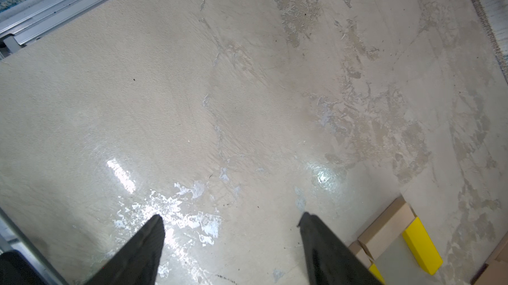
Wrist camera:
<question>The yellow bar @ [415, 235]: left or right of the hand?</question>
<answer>right</answer>
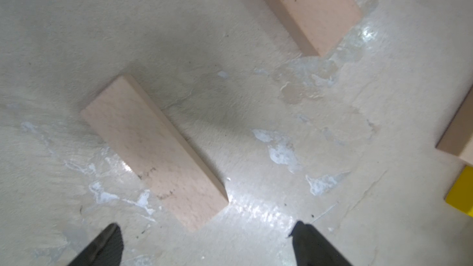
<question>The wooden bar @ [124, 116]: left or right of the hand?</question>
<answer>left</answer>
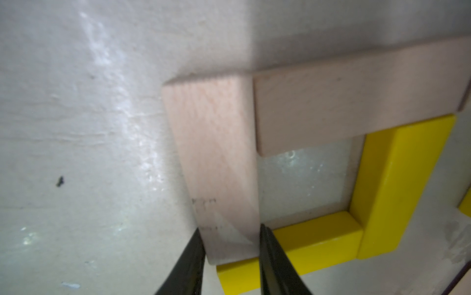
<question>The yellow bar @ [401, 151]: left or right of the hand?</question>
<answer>right</answer>
